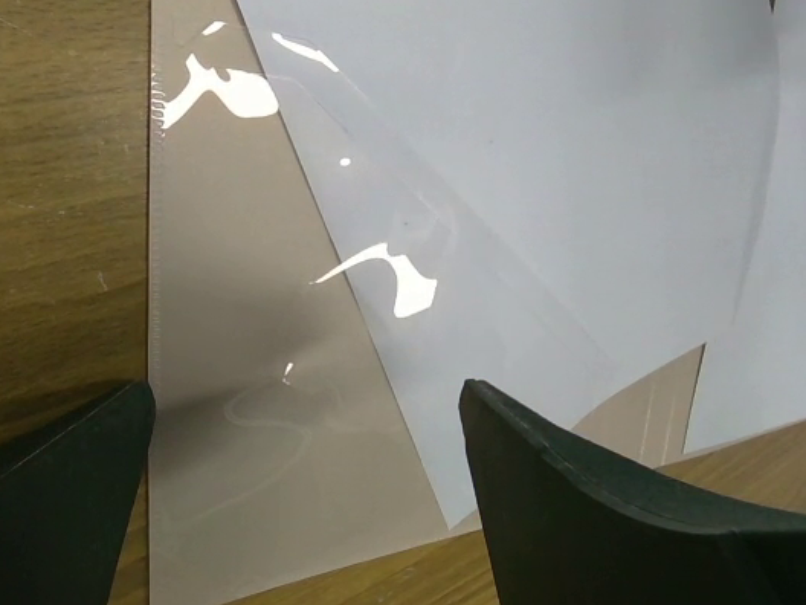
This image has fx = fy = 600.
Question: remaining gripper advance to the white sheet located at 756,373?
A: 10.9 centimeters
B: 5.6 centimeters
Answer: A

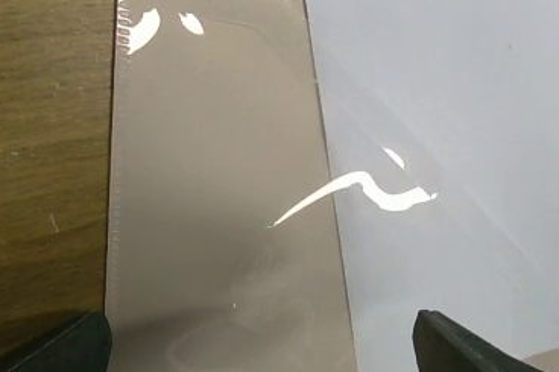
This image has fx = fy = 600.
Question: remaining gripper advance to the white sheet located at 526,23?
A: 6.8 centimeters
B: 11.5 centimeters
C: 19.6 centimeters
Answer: B

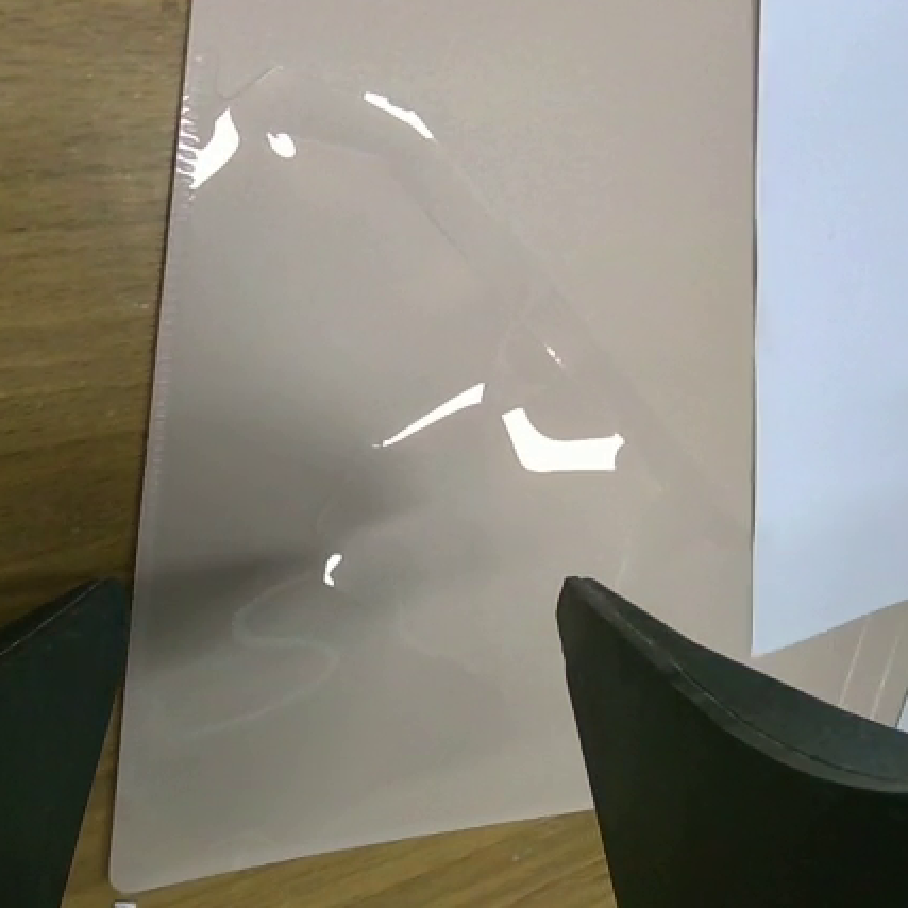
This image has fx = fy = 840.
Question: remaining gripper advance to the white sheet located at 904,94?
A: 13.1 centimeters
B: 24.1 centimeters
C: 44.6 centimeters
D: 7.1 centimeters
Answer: A

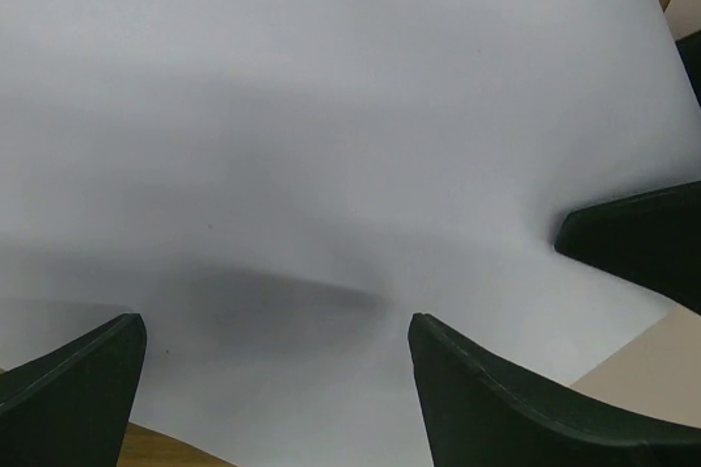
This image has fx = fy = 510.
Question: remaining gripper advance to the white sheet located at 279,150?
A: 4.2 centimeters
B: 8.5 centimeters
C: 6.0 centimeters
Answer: A

